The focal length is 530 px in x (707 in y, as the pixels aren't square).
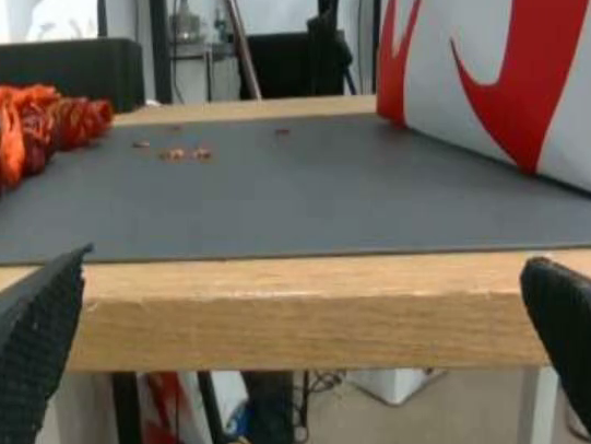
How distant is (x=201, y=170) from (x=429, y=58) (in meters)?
0.18

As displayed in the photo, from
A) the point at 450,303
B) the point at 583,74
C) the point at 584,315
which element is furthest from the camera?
the point at 583,74

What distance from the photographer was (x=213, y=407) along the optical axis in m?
1.13

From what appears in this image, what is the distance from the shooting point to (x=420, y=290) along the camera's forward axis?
179 mm

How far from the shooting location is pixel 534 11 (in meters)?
0.28

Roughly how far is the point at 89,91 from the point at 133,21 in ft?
1.86

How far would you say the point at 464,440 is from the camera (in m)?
1.47

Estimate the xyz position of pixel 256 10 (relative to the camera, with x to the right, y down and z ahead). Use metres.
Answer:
(-0.210, -0.832, 2.814)

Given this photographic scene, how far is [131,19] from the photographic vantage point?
122.8 centimetres

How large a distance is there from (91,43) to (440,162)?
546mm

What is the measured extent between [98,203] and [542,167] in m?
0.24

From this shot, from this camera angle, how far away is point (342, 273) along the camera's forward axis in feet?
0.63

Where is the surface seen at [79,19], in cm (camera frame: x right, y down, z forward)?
(-31.4, -22.1, 75.6)

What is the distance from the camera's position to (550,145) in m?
0.28

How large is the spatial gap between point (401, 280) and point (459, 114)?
0.675ft

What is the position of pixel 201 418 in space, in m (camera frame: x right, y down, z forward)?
(-0.226, 0.354, 1.256)

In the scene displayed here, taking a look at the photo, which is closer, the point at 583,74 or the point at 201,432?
the point at 583,74

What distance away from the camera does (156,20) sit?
137.6 centimetres

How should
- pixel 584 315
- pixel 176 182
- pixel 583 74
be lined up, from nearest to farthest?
pixel 584 315 < pixel 583 74 < pixel 176 182

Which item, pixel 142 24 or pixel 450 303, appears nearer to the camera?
pixel 450 303

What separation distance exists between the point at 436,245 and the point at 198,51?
1794 millimetres

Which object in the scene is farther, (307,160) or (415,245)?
(307,160)

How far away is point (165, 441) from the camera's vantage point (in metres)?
1.29
